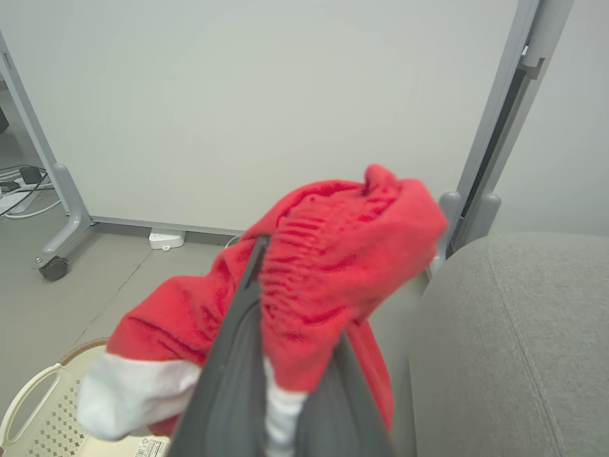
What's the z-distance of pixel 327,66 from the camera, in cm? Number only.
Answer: 54.3
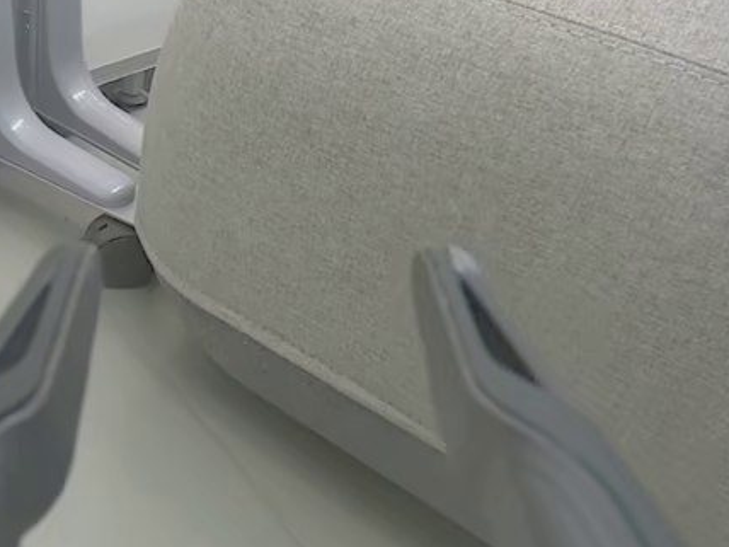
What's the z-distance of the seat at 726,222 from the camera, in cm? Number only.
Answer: 32.2
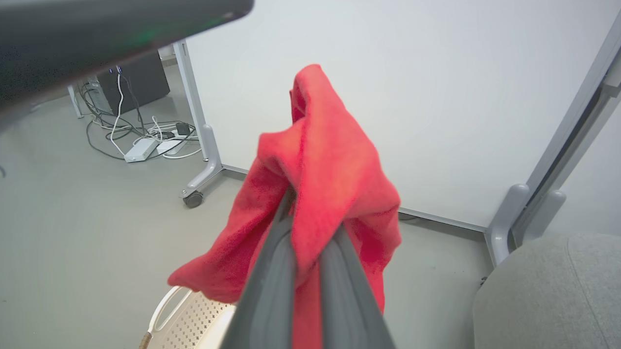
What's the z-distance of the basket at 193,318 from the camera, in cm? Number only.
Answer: 47.4
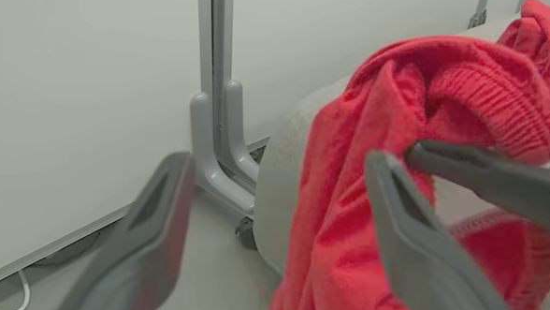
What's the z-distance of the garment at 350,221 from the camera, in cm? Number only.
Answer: 16.3
